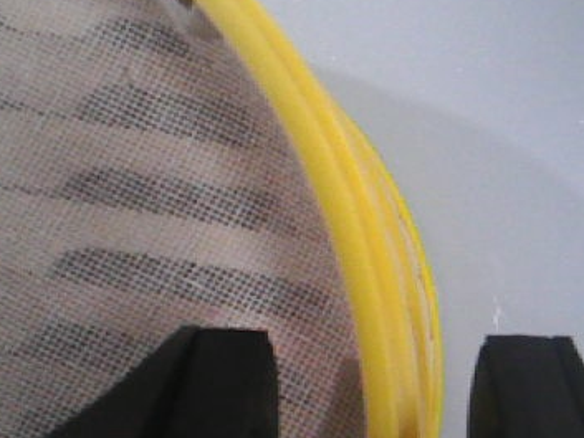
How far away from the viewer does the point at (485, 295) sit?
23.4 cm
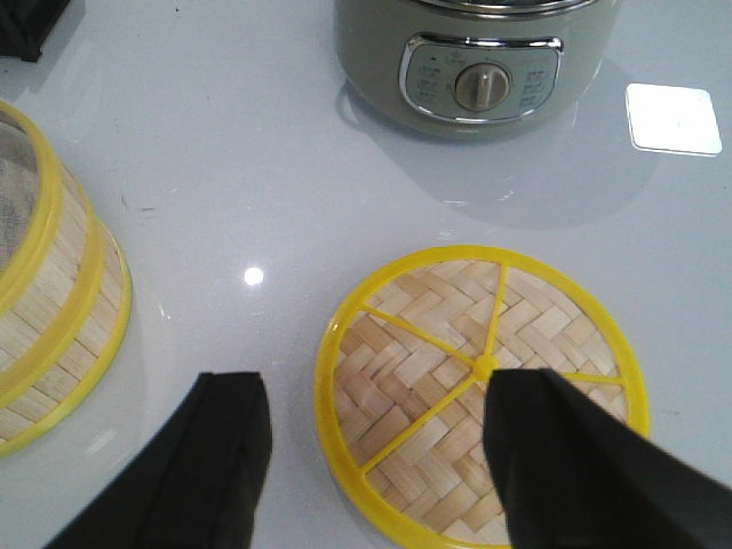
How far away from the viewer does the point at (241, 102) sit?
54.5 cm
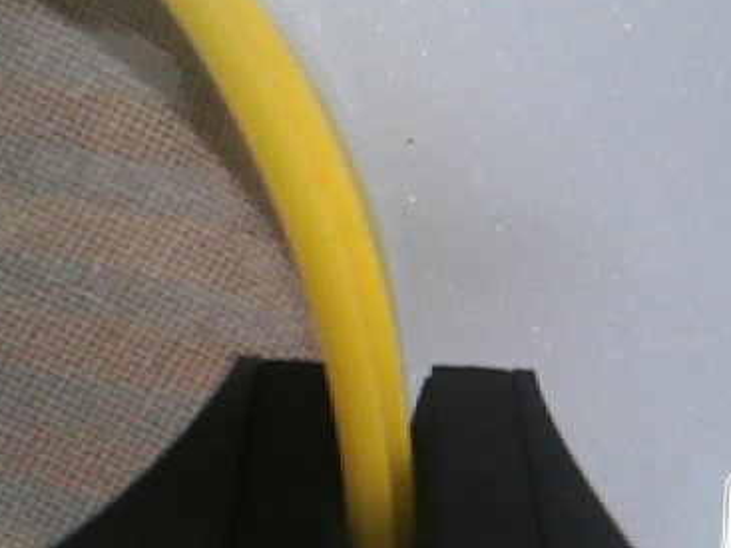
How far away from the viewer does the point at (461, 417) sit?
10.4 cm
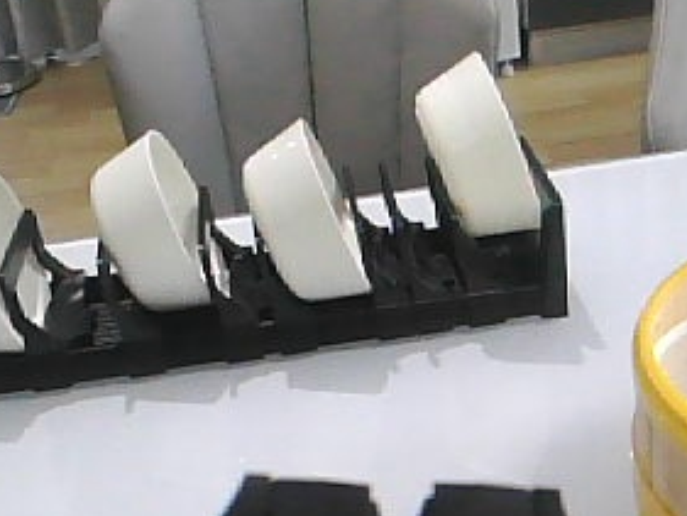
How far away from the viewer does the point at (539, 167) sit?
74.6 cm
